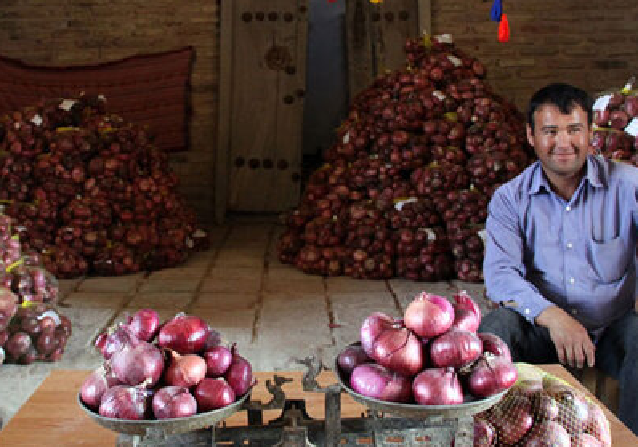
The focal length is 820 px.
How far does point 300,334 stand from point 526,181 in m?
1.44

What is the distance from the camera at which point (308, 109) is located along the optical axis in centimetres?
1054

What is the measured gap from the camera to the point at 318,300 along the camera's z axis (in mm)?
4784

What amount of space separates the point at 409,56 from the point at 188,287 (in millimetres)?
2404

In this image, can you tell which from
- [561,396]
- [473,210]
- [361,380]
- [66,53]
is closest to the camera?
[361,380]

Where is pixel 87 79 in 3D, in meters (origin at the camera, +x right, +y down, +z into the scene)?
(-2.23, -1.39, 7.77)

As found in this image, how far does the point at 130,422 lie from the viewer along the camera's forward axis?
151 cm

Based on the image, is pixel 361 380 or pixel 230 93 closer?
pixel 361 380

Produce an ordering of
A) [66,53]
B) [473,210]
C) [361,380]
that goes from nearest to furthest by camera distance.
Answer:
[361,380]
[473,210]
[66,53]

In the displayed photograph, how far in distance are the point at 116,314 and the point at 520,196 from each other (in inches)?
91.0

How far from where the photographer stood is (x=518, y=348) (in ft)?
10.1

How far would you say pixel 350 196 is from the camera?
5.72 meters

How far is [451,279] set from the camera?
17.6 ft

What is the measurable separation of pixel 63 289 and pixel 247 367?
3653 millimetres

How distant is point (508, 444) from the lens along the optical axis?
1787mm

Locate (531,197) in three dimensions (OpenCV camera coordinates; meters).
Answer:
(0.79, -0.10, 3.14)

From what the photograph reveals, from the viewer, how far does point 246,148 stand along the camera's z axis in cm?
798

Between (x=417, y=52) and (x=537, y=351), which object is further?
(x=417, y=52)

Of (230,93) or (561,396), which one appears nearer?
(561,396)

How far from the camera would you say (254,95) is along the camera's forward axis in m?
7.92

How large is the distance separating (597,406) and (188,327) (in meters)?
1.02

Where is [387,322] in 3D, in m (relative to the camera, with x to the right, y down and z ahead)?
(0.14, 0.20, 1.69)

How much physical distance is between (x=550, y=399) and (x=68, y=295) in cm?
358
